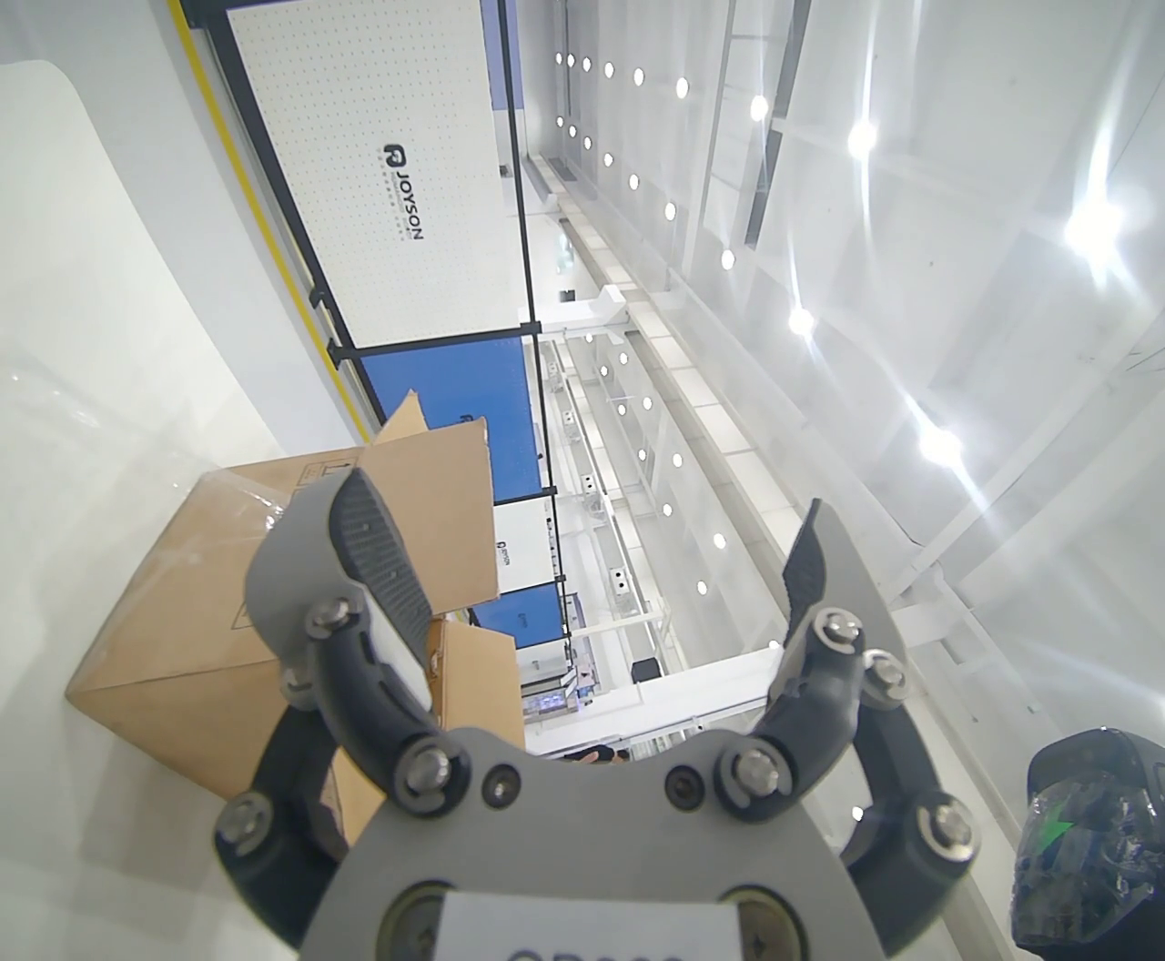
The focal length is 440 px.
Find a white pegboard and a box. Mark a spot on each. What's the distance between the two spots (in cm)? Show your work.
White pegboard: pixel (346, 78), depth ≈ 162.2 cm
Box: pixel (179, 675), depth ≈ 24.9 cm
Difference across the image ≈ 187.6 cm
Depth difference = 162.2 − 24.9 = 137.3 cm
Distance = √(difference across the image² + depth difference²) = √(187.6² + 137.3²) = 232.5 cm
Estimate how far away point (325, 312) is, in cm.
232.1
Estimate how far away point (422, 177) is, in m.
1.95
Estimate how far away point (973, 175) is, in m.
2.30
